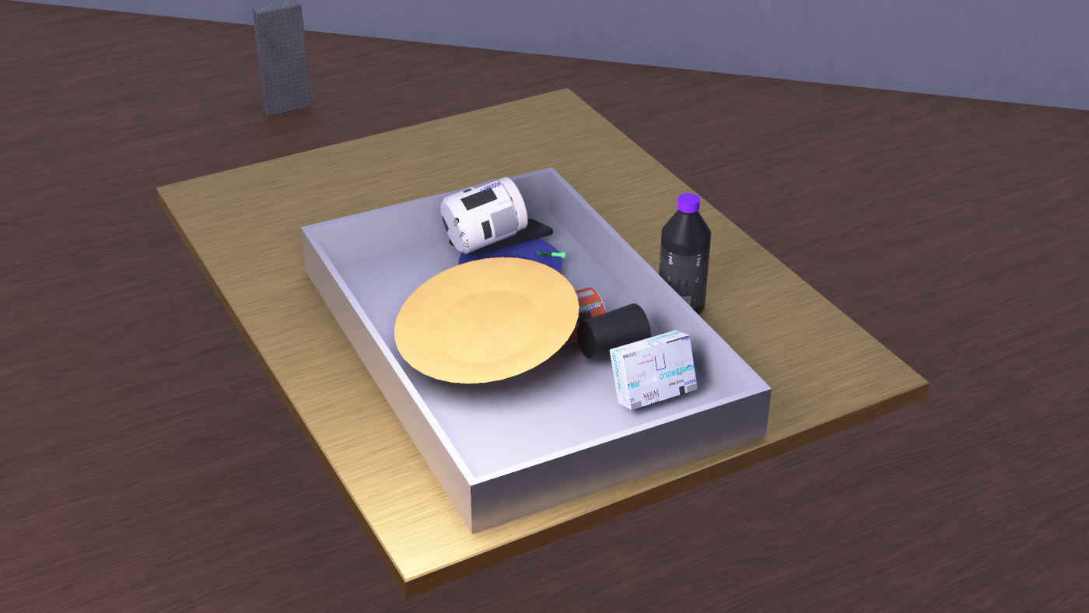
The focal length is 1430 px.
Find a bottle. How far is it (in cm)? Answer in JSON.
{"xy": [686, 252], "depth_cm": 191.9}
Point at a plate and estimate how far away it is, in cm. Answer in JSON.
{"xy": [486, 320], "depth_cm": 186.4}
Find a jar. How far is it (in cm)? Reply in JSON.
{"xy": [484, 214], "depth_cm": 198.2}
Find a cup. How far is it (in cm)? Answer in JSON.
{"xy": [612, 331], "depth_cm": 184.8}
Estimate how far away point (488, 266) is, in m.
1.929
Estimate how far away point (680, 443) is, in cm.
171.2
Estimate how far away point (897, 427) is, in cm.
308.7
